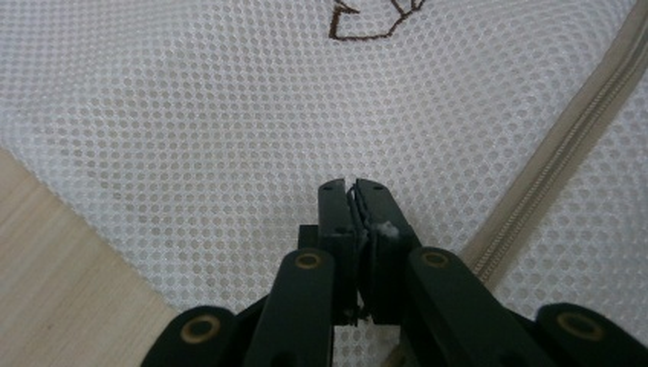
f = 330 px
Input: what depth is the surface at (243, 31) at
No need to be exact.
Output: Depth: 159 mm.
Input: what depth is the zipper at (566, 138) at
No need to be exact.
Output: Depth: 126 mm.
Input: what depth is the surface at (428, 172) at
No need to be exact.
Output: Depth: 140 mm.
Input: what depth is the surface at (207, 222) at
No need to be exact.
Output: Depth: 144 mm.
Input: what depth is the surface at (440, 115) at
No need to be exact.
Output: Depth: 145 mm.
Input: what depth is the bare counter at (60, 259) at
No need to be exact.
Output: Depth: 143 mm.
